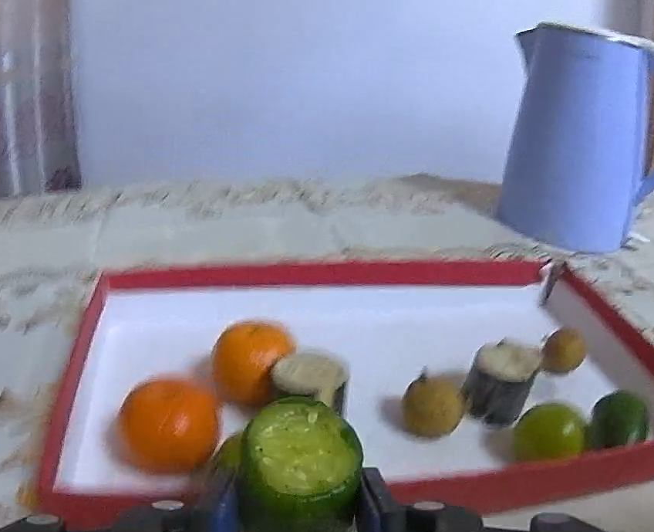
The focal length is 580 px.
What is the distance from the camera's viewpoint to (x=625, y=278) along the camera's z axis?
494mm

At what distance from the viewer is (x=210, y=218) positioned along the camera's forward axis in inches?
21.13

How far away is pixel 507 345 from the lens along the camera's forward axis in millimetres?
291

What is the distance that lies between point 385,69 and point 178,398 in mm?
1021

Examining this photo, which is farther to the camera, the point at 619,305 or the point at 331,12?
the point at 331,12

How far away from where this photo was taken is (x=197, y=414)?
22.2cm

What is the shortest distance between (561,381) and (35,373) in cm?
30.6

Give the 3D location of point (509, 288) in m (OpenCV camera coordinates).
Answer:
(0.130, 0.014, 0.398)

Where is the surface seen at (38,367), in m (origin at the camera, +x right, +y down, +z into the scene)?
(-0.164, 0.054, 0.293)

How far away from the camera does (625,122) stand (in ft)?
1.697

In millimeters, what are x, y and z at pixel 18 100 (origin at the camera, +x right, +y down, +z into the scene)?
(-664, -382, 1097)

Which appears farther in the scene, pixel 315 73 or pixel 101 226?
pixel 315 73

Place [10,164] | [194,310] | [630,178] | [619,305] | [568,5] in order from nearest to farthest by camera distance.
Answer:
1. [194,310]
2. [619,305]
3. [630,178]
4. [568,5]
5. [10,164]

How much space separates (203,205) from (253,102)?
66.8cm

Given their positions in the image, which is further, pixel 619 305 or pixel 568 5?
pixel 568 5

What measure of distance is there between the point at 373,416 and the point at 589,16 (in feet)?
3.421

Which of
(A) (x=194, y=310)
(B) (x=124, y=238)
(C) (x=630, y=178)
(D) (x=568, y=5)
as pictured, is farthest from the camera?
(D) (x=568, y=5)

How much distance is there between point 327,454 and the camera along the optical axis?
0.135m

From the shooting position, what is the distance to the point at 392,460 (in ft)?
0.815

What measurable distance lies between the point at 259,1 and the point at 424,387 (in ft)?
3.411

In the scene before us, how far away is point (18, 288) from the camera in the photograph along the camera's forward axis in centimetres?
38.5

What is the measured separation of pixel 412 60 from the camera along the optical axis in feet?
3.619

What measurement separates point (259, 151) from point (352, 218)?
697 millimetres
